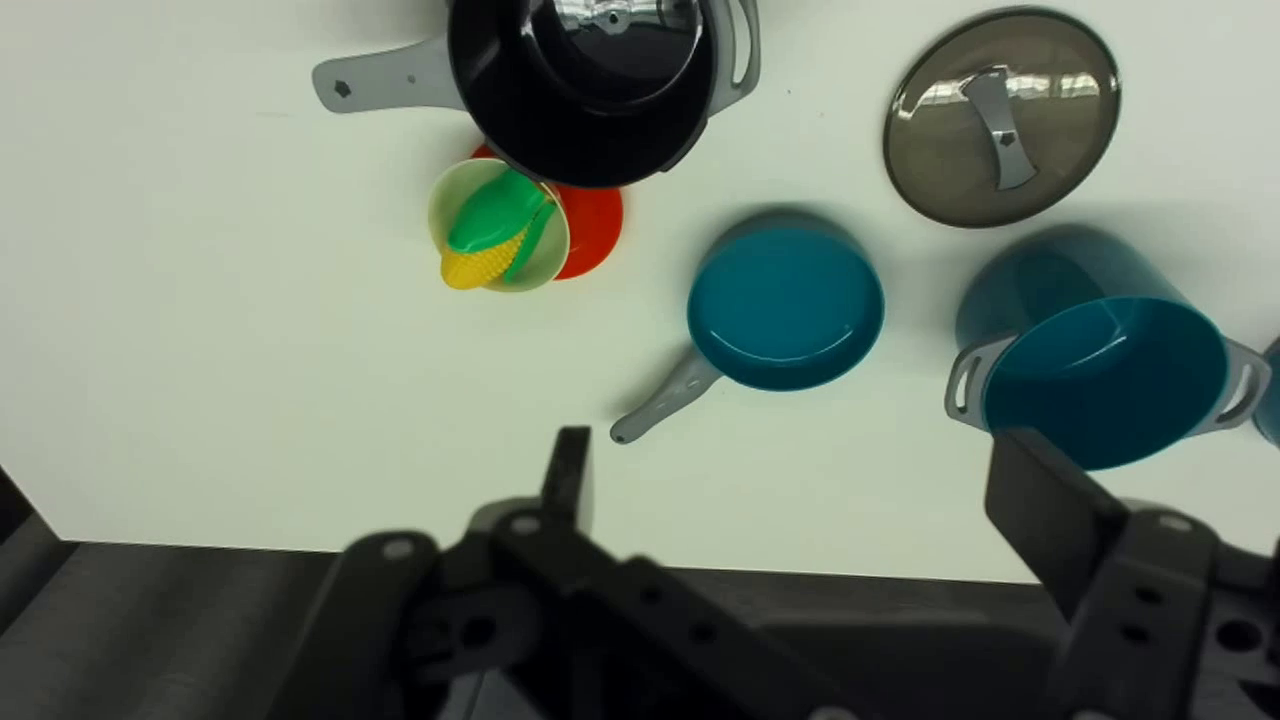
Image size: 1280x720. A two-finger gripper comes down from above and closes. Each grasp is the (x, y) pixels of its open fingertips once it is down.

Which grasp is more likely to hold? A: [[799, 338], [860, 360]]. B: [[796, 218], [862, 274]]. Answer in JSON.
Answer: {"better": "A", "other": "too_narrow"}

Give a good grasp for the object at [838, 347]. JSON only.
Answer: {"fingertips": [[817, 286], [843, 203]]}

